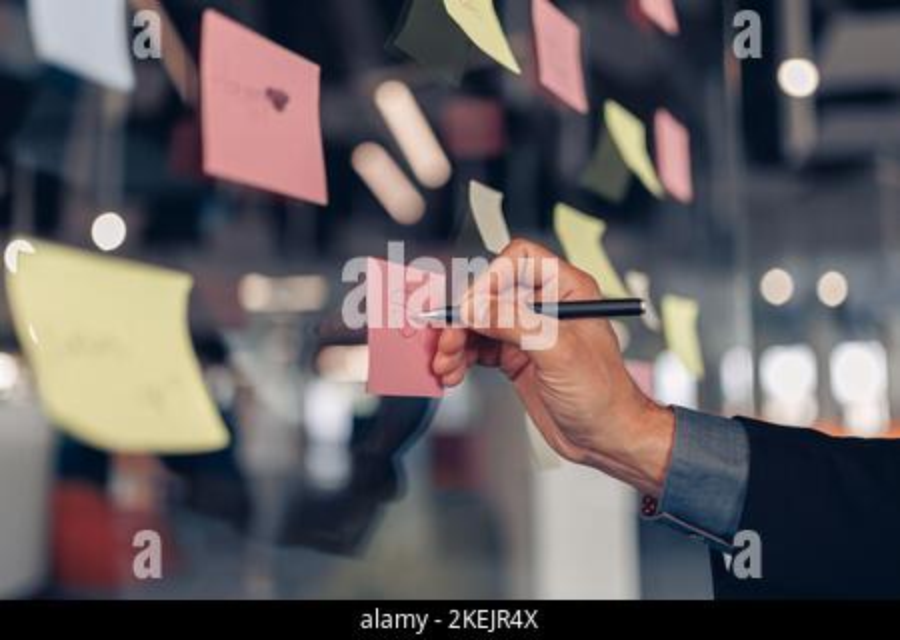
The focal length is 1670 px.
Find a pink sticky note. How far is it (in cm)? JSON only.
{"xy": [261, 113], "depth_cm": 81.0}
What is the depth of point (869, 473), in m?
0.960
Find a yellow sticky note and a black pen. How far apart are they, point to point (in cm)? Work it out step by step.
Yellow sticky note: at (633, 145), depth: about 119.7 cm
Black pen: at (561, 311), depth: about 88.1 cm
Offset in the image plane: about 14.1 cm
Depth offset = 119.7 - 88.1 = 31.6 cm
Straight-line distance = sqrt(offset in the image plane^2 + depth offset^2) = sqrt(14.1^2 + 31.6^2) = 34.6 cm
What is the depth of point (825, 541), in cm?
93.0
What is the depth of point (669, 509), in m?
0.966
